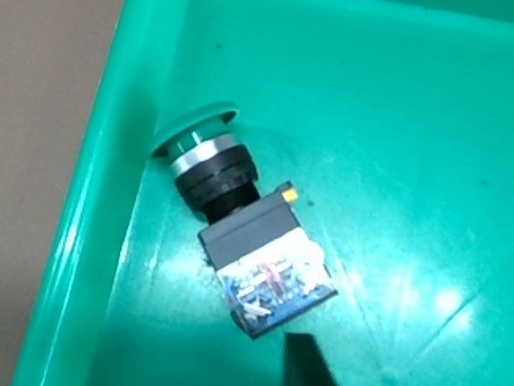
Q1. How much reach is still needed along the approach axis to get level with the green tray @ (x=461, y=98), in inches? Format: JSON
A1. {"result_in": 3.3}

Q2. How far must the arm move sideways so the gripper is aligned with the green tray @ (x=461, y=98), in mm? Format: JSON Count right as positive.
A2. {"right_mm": 125}

